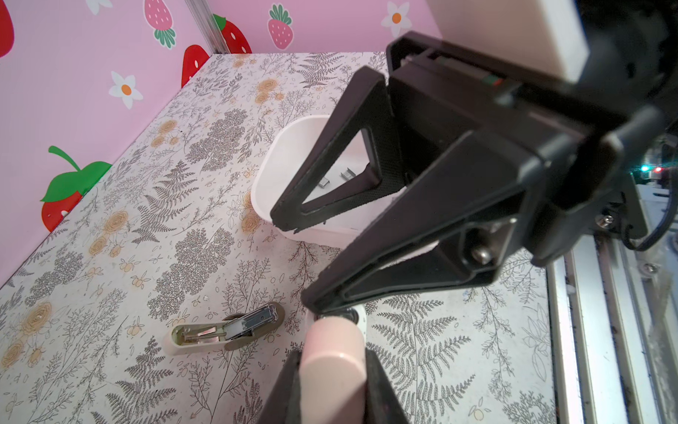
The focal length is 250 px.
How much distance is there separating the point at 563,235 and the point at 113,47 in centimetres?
72.3

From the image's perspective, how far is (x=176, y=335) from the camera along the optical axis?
21.5 cm

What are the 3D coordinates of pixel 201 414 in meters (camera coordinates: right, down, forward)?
(-0.138, 0.190, 0.239)

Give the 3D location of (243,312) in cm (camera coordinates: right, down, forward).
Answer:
(-11.3, 11.0, 28.6)

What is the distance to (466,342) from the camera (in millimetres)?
238

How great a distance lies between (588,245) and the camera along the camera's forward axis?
0.269 meters

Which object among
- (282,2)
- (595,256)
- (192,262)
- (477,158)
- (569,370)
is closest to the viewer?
(477,158)

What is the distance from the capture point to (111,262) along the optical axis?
35.4cm

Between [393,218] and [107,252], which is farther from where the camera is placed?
[107,252]

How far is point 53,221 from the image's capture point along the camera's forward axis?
1.423 ft

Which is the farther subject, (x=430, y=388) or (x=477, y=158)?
(x=430, y=388)

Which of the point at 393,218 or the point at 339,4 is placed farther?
the point at 339,4

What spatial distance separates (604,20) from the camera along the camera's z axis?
9.2cm

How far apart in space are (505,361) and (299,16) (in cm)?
69.1

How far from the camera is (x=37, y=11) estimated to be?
1.282 ft

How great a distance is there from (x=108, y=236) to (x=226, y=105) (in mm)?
307

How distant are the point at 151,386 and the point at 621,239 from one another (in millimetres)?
515

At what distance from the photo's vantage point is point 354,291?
0.324 feet

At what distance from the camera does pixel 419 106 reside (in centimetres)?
9.9

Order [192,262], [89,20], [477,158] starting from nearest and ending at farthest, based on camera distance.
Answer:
[477,158]
[192,262]
[89,20]

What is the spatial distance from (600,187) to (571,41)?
0.037 m

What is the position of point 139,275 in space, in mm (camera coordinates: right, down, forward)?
(-276, 82, 336)

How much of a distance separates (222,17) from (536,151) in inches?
31.95
